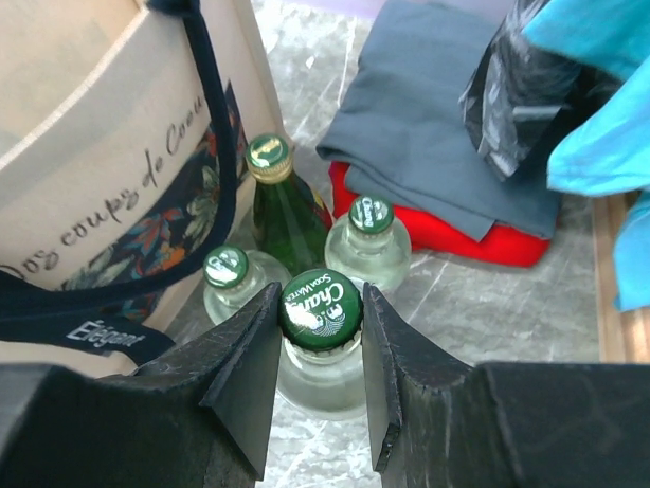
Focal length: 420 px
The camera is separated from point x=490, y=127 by 0.296 m.
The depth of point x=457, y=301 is 0.395 m.
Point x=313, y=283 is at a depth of 0.133 m.
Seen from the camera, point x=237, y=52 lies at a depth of 0.315 m.
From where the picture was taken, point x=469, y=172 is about 0.389 m away.
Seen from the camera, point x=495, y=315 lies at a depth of 0.388 m.
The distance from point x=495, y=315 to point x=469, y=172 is 0.138 m.
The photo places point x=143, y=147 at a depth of 0.237 m.
